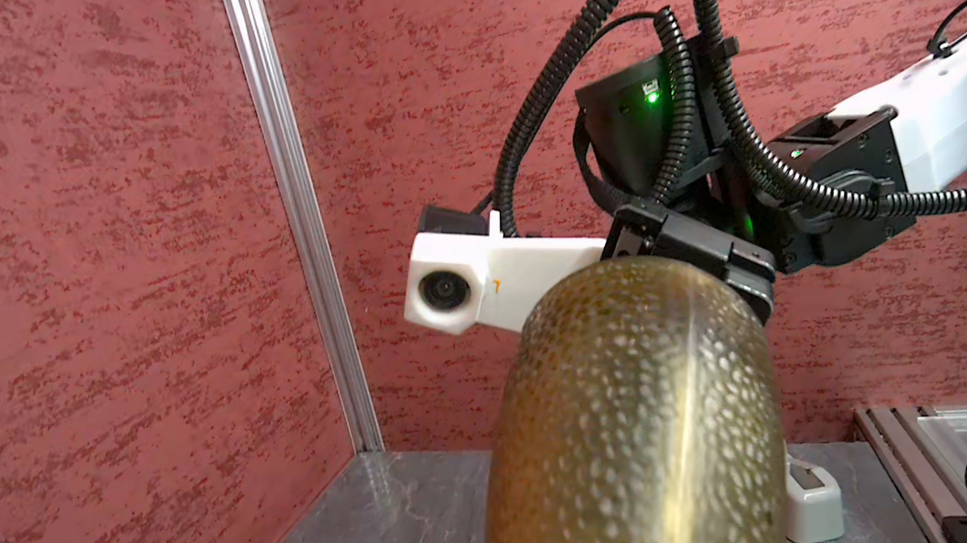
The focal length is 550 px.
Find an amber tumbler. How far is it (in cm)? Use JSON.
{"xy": [635, 490], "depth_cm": 9.2}
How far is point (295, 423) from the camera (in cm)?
76.4
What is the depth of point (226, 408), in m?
0.647
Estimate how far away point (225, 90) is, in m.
0.689
